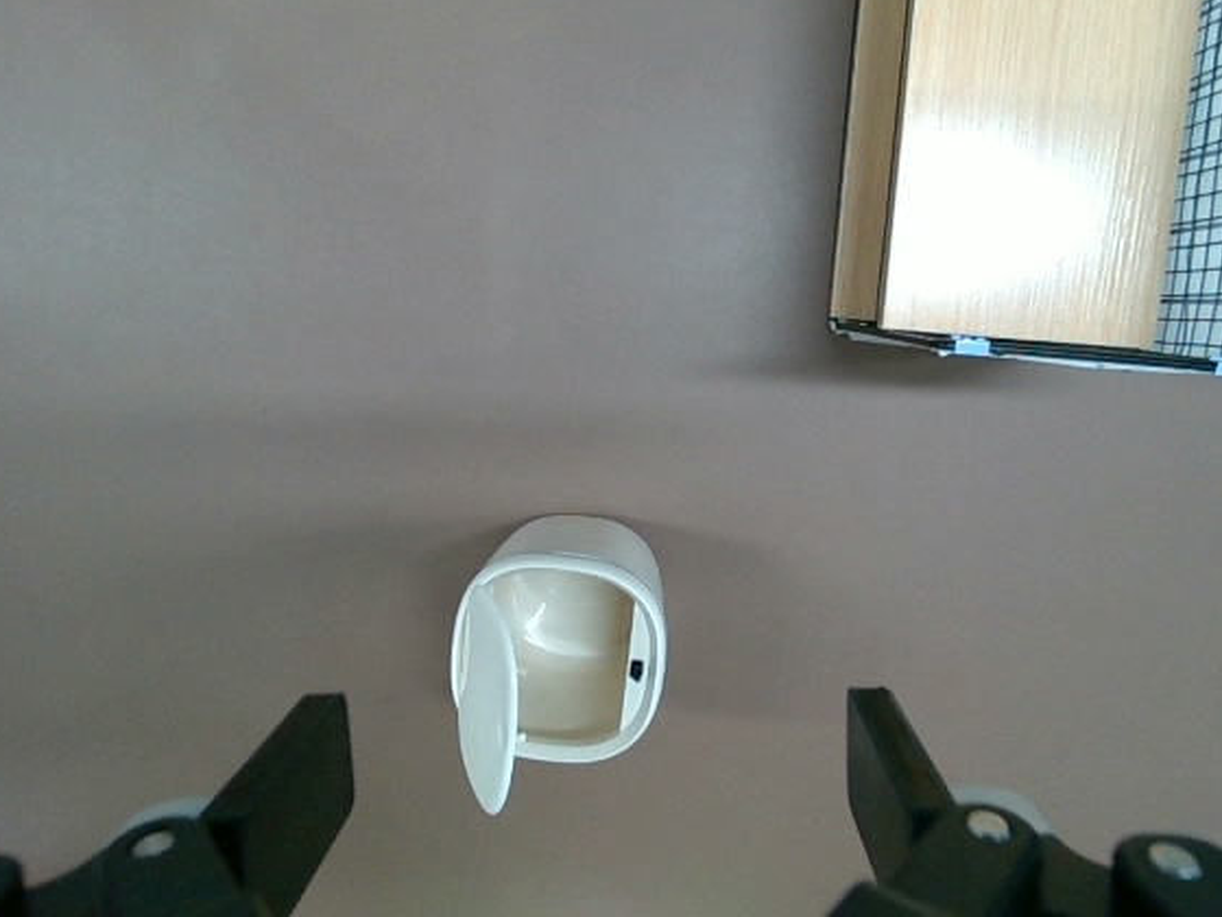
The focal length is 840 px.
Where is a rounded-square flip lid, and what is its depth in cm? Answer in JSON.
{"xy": [487, 765], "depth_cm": 46.9}
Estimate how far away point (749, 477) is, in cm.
64.1
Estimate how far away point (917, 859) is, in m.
0.092
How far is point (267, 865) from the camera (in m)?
0.109
